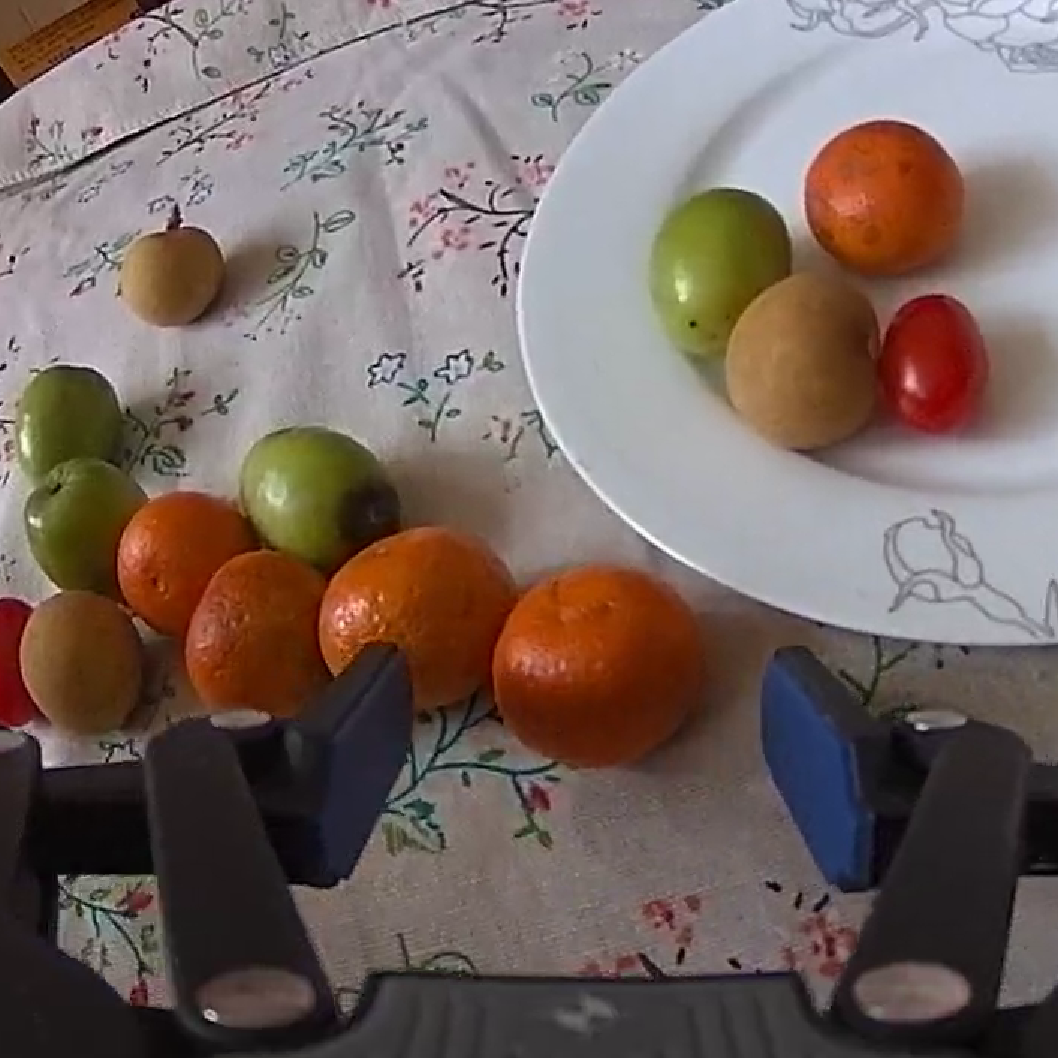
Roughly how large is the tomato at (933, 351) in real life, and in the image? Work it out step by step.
Actual size ≈ 2.4 cm
Opposite edges: (933, 295), (933, 433)
Size in pixels = 433 - 295 = 138 px
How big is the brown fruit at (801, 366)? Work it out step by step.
Actual size ≈ 3.0 cm
Opposite edges: (801, 273), (801, 449)
Size in pixels = 449 - 273 = 176 px
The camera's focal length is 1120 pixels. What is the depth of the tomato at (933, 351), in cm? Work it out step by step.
Distance = focal length × actual size / size in pixels = 1120 × 2.4 / 138 = 19.5 cm
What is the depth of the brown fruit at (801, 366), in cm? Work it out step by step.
Distance = focal length × actual size / size in pixels = 1120 × 3.0 / 176 = 19.1 cm
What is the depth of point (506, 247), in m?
0.27
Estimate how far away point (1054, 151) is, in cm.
22.2
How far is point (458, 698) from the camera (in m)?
0.18
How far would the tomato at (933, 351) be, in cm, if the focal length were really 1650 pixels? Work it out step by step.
Distance = focal length × actual size / size in pixels = 1650 × 2.4 / 138 = 28.7 cm
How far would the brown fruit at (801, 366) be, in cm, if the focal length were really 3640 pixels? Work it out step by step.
Distance = focal length × actual size / size in pixels = 3640 × 3.0 / 176 = 62.0 cm
